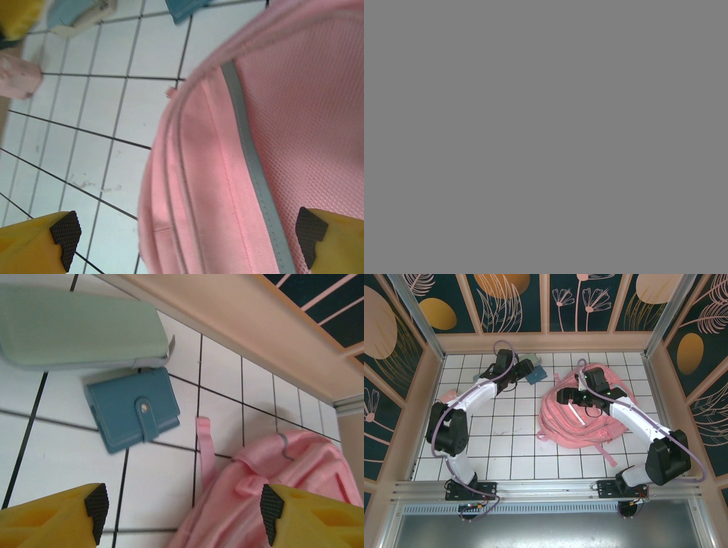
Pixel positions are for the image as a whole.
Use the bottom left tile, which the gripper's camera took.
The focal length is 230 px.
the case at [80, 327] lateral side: Left.
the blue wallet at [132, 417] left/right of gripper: Left.
